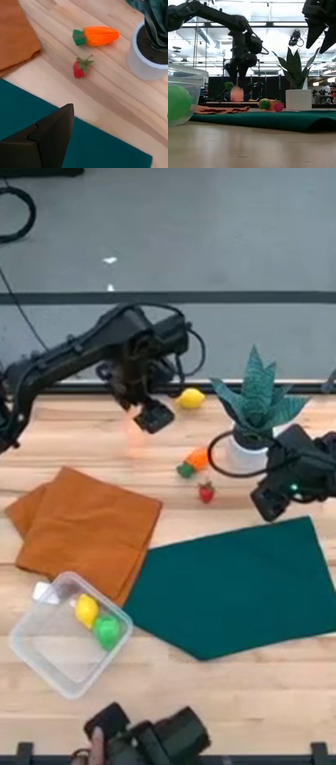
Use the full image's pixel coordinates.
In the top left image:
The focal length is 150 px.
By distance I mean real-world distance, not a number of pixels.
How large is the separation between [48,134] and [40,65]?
278 mm

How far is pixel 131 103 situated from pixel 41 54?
0.212 meters

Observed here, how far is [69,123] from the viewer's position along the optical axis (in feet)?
0.321

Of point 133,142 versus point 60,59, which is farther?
point 60,59

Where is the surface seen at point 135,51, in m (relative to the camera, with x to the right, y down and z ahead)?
(0.082, -0.052, 0.232)

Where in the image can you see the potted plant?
(159, 51)

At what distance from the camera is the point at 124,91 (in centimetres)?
29.3

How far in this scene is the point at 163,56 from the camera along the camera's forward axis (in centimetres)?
22.6

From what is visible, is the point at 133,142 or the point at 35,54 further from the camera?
the point at 35,54

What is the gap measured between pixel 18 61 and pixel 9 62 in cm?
2.0

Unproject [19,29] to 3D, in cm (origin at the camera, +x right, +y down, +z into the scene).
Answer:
(-13.9, -11.9, 35.3)

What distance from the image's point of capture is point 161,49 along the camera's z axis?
0.665ft

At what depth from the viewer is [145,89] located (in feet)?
0.943

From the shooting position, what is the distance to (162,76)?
26.5 cm

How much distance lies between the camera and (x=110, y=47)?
319 mm

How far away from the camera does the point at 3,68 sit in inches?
13.08

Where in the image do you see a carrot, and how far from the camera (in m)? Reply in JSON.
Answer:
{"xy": [96, 36], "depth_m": 0.294}

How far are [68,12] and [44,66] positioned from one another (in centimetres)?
13.5
